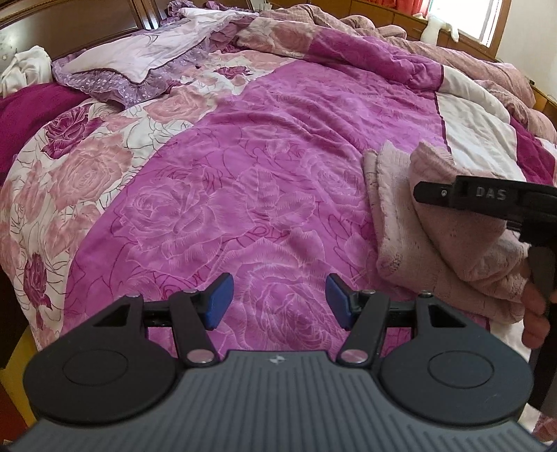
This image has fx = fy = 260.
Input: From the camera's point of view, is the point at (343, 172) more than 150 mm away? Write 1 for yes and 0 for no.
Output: 1
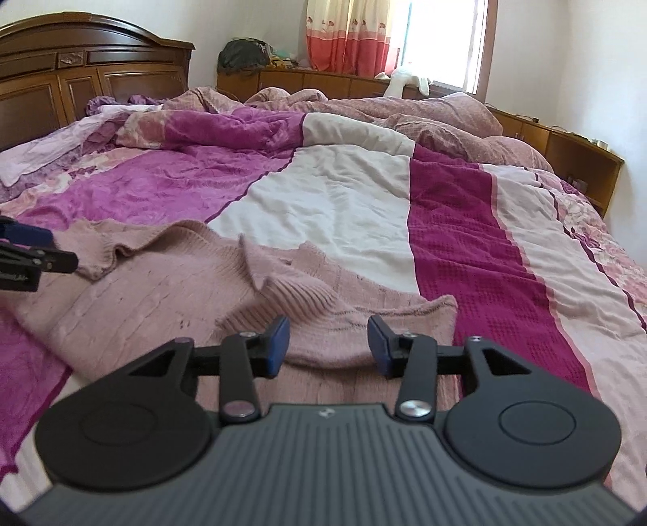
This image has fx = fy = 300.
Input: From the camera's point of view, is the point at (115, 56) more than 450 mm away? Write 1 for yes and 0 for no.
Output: 1
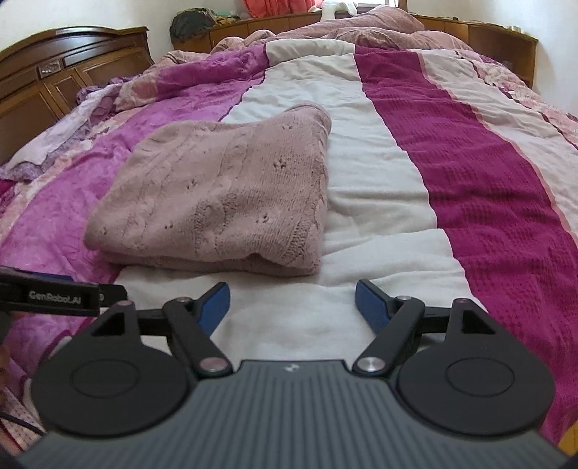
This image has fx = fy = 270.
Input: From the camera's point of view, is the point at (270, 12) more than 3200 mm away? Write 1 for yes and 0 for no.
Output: 0
